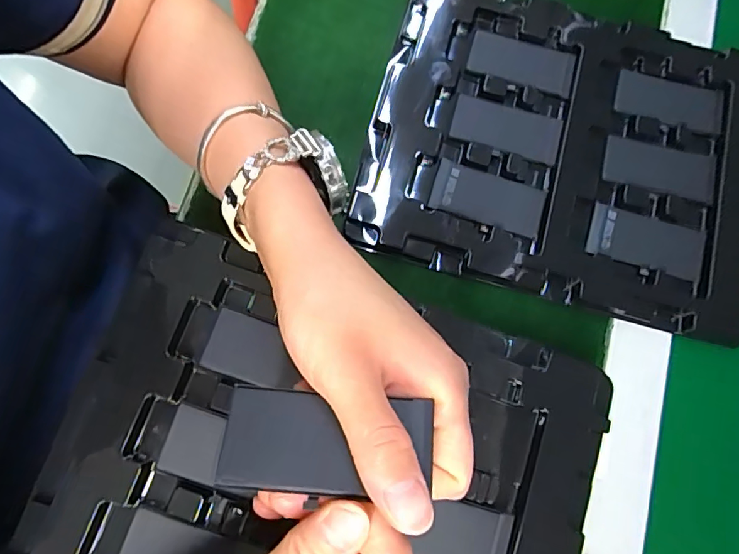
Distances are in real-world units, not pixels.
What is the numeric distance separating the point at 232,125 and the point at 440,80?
164 mm

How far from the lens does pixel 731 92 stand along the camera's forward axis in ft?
1.16

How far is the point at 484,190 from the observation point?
33.3 cm

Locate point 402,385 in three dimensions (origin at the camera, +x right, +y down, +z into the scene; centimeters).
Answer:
(1.3, 4.2, 18.6)

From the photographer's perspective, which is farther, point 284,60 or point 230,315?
point 284,60

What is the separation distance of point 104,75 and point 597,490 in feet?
1.34

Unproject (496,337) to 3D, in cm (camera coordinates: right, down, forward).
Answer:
(7.3, 3.5, 27.9)

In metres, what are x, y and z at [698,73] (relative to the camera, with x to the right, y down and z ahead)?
(0.241, -0.149, 0.354)

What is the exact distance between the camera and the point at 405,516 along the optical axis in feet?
0.51

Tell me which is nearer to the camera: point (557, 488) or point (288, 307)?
point (288, 307)

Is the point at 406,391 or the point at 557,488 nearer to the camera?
the point at 406,391

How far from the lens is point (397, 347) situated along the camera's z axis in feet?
0.61

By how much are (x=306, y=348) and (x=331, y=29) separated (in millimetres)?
281

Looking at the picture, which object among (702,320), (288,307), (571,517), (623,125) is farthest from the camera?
(623,125)

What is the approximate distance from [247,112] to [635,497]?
0.33 meters

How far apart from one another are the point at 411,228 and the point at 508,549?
0.632ft

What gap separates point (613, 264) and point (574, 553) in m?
0.18

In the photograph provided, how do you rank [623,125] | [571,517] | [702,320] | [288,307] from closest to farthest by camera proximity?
1. [288,307]
2. [571,517]
3. [702,320]
4. [623,125]

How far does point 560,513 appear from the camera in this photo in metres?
0.25

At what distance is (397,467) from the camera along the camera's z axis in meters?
0.16

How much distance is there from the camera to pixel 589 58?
0.35 metres

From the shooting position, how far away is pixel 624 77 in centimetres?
35.2

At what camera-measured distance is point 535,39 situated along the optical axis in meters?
0.36
